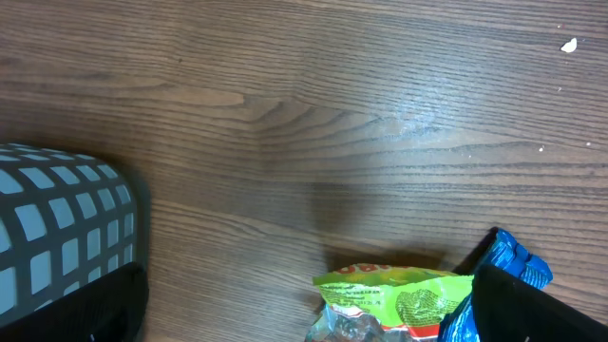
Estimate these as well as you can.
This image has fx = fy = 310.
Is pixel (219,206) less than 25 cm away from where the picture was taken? No
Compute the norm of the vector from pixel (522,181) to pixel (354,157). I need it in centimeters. Around 15.5 cm
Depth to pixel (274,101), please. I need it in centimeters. Around 30.1 cm
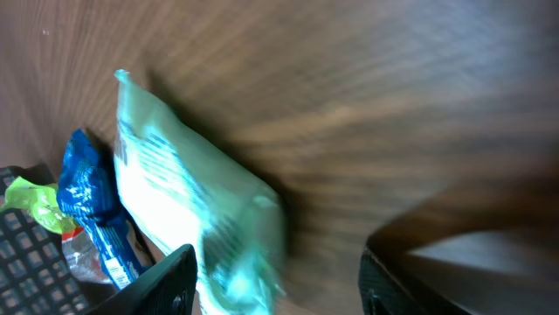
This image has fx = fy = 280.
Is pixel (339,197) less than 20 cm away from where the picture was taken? Yes
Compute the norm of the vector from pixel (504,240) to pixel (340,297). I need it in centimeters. Around 6.6 cm
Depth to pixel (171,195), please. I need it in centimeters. Around 11.7 cm
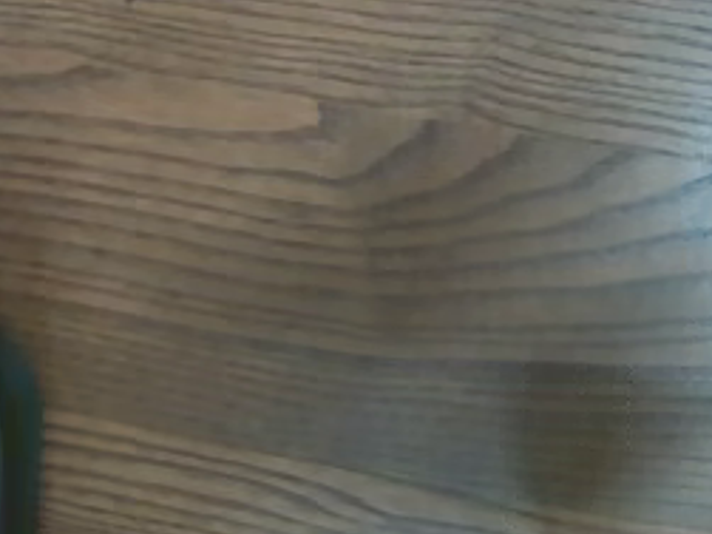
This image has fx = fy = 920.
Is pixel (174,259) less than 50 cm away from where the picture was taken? Yes
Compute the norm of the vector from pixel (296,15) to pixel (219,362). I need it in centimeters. Around 12.0 cm
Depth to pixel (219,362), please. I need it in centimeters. Around 33.2 cm
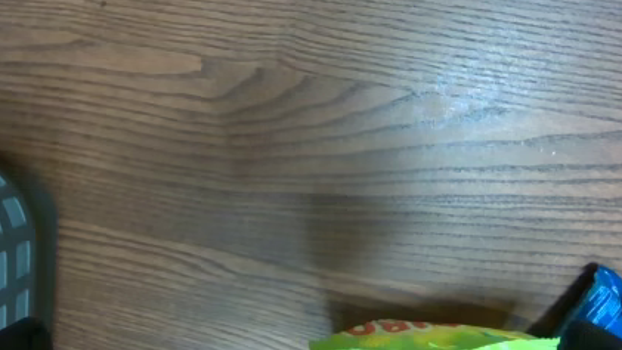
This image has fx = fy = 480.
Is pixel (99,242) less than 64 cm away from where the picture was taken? Yes
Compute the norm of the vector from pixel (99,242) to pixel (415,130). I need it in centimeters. Around 22.5 cm
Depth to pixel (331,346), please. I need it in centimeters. Around 25.8 cm
